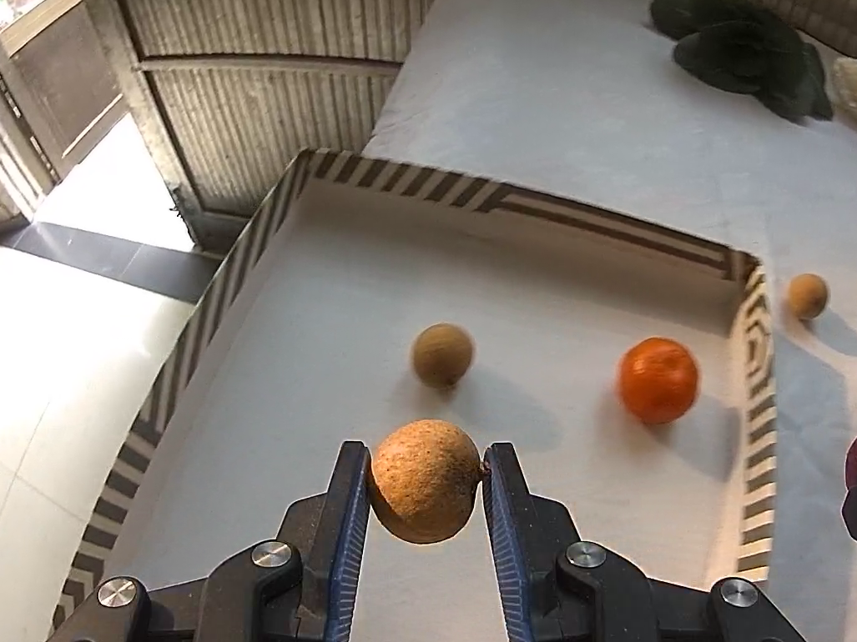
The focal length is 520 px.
Question: With x counting up from the image's left edge, would assigning the orange fruit @ (660, 374)'s x to the tan round fruit @ (428, 464) by mistake give an x that is too large or too small?
Answer: too large

Question: Under the rule 'ignore the tan round fruit @ (428, 464) unless it is the farther of it and the orange fruit @ (660, 374) from the lens', is the tan round fruit @ (428, 464) ignored?
Answer: yes

Question: If one arm comes in from the left edge of the photo and another from the right, which arm is nearer to the orange fruit @ (660, 374), left or right?
Answer: right

